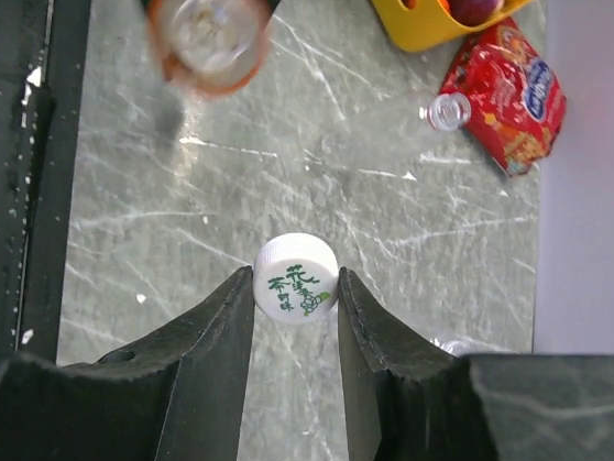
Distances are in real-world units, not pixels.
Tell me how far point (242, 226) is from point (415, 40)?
332 millimetres

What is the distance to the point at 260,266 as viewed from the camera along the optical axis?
14.4 centimetres

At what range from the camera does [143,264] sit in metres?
0.454

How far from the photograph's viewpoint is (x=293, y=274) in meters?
0.143

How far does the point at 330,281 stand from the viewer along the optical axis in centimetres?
14.6

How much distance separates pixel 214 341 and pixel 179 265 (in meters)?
0.398

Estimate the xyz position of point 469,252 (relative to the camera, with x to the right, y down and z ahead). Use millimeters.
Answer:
(250, 34, 664)

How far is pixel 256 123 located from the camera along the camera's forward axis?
0.510m

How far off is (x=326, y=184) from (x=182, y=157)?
0.181 meters

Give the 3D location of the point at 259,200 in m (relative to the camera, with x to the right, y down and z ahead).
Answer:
(-0.056, -0.035, 0.512)

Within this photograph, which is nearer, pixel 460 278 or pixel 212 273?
pixel 212 273

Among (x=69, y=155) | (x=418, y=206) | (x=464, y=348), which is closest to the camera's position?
(x=69, y=155)

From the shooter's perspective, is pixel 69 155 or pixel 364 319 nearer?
pixel 364 319

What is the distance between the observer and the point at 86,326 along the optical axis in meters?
0.430

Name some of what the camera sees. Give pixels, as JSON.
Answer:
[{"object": "clear bottle", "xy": [448, 110]}]

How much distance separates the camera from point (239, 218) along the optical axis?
50.1cm

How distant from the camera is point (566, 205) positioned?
0.711 m

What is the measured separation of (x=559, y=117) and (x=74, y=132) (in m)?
0.695
